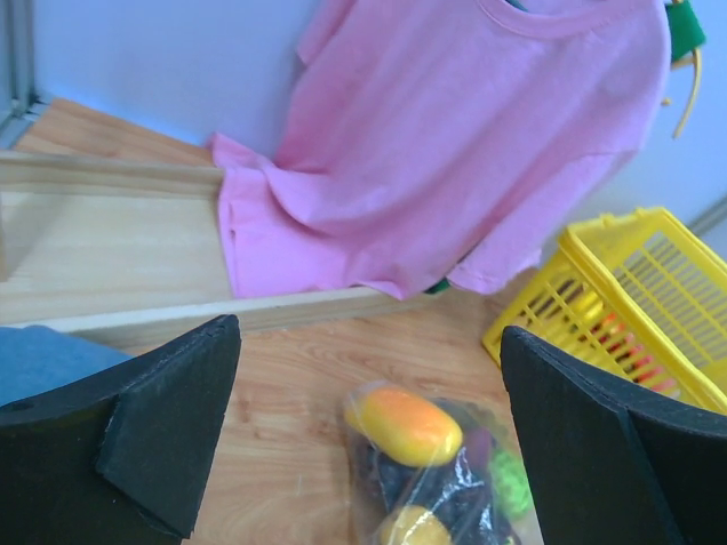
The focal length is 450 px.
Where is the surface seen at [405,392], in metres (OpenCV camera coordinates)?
(0.043, 0.125, 0.462)

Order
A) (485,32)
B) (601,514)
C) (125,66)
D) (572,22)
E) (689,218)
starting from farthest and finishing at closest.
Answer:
(689,218)
(125,66)
(485,32)
(572,22)
(601,514)

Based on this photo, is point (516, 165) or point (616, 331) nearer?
point (516, 165)

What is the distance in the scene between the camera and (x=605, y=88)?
404 millimetres

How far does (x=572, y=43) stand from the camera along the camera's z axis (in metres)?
0.411

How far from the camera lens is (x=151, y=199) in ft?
1.924

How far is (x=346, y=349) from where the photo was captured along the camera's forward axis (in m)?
0.584

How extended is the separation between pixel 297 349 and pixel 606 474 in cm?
48.9

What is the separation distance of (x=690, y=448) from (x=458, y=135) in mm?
480

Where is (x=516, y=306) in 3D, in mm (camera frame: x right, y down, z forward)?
(220, 49, 639)

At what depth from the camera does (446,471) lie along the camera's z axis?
1.333 feet

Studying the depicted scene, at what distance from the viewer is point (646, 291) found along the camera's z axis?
0.867 m

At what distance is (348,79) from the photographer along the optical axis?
603 mm

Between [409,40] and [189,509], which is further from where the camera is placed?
[409,40]

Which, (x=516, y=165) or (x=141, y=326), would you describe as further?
(x=516, y=165)

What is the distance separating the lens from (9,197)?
1.624 ft

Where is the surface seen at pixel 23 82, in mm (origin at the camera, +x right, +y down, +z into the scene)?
(-475, -265, 627)

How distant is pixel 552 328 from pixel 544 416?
53.5 centimetres

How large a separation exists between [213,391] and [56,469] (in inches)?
2.50

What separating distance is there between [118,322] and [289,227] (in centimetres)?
29.6

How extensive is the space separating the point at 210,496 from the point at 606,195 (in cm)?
84.5

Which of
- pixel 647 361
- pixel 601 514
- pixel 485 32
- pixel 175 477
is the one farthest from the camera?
pixel 647 361

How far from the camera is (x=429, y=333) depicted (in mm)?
676
